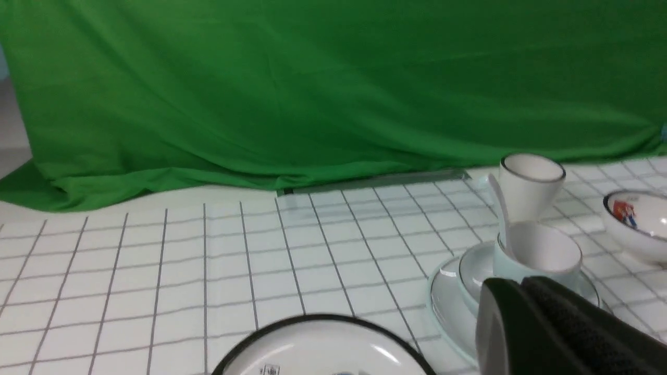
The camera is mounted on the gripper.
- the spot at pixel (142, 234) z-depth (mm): 561
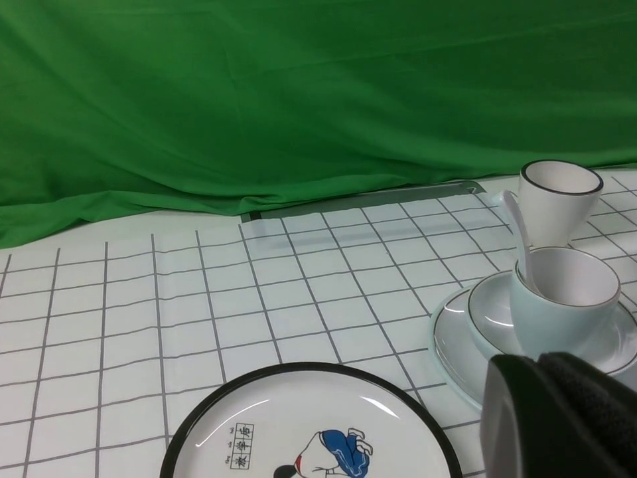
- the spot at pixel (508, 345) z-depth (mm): 481
